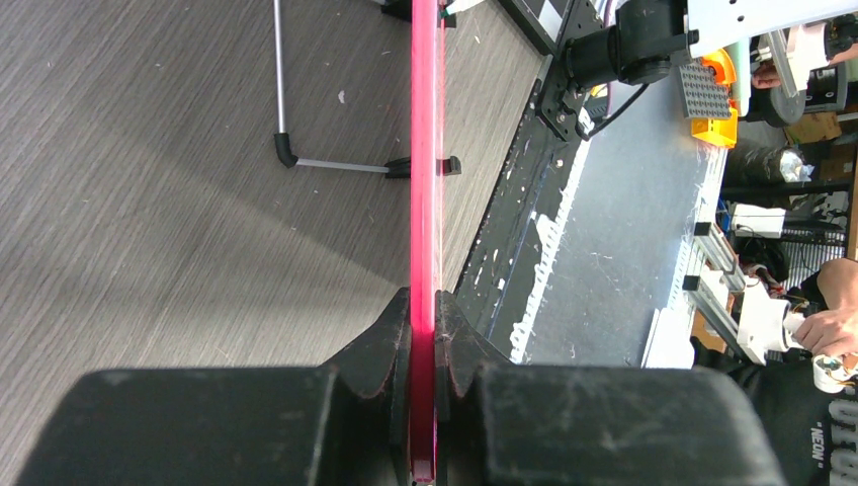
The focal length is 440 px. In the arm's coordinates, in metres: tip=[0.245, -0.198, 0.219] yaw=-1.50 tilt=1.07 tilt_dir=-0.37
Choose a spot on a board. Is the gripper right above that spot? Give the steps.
Board: pixel (427, 24)
Where the gripper would land: (245, 279)
Error right in the picture ≈ -0.028 m (measured parallel to the ground, though from here the point appears right of the landing spot)
Error up in the picture ≈ 0.069 m
Picture right, in the arm's axes = (cos(yaw), sin(yaw)) = (cos(-1.50), sin(-1.50)) = (0.071, -0.997)
Picture up, in the arm's axes = (-sin(yaw), cos(yaw)) = (0.997, 0.071)
Move = error right × picture right + error up × picture up = -0.028 × (0.071, -0.997) + 0.069 × (0.997, 0.071) = (0.067, 0.033) m
Target = tip + move = (0.245, -0.198) + (0.067, 0.033) = (0.312, -0.165) m
Length of the move = √(0.067² + 0.033²) = 0.075 m
Lined up (within 0.02 m)? 0.075 ≥ 0.02, so no
